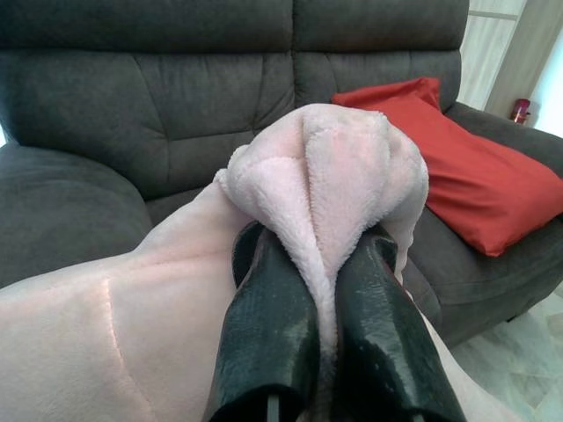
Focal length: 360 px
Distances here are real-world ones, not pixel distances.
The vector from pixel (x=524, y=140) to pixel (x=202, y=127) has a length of 36.1 in.
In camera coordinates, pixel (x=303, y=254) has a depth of 2.5 in.
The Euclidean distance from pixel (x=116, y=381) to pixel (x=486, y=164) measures 37.6 in.
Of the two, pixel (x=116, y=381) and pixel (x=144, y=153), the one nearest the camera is pixel (x=116, y=381).
